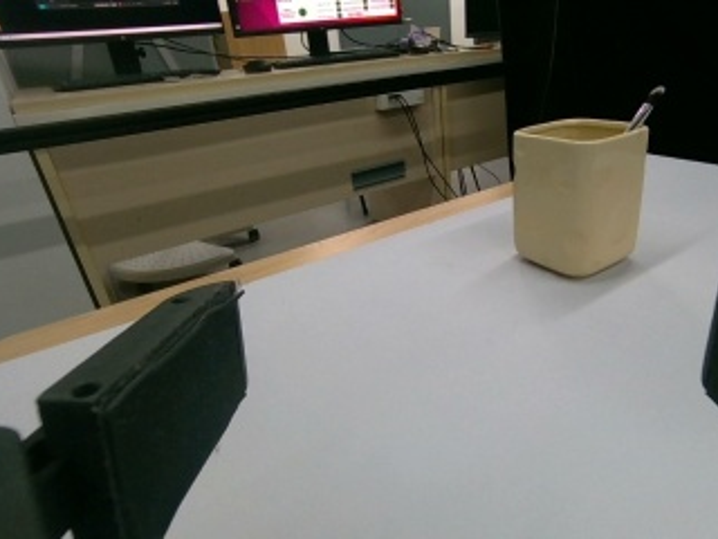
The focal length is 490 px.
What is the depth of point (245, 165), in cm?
141.9
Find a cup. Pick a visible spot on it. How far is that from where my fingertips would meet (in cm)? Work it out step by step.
Where the fingertips would meet: at (461, 301), depth: about 11.4 cm
Cup: at (580, 156), depth: about 34.0 cm
Forward = object depth - fingertip depth = 34.0 - 11.4 = 22.6 cm
Right of the fingertips: about 10.2 cm
Down from the fingertips: about -8.7 cm
Total distance = sqrt(forward^2 + right^2 + down^2) = sqrt(22.6^2 + 10.2^2 + (-8.7)^2) = 26.3 cm
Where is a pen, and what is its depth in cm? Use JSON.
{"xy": [649, 106], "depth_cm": 36.6}
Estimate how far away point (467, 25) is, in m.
2.443
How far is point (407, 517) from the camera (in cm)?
20.9
